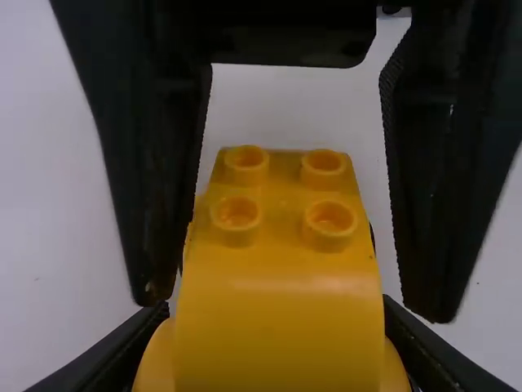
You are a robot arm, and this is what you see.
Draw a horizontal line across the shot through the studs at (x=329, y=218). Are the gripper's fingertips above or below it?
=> The gripper's fingertips appear below the studs at (x=329, y=218) in the shot.
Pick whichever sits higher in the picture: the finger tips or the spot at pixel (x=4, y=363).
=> In the picture, the finger tips appear higher than the spot at pixel (x=4, y=363).
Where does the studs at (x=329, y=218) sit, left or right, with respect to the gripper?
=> My answer: right.
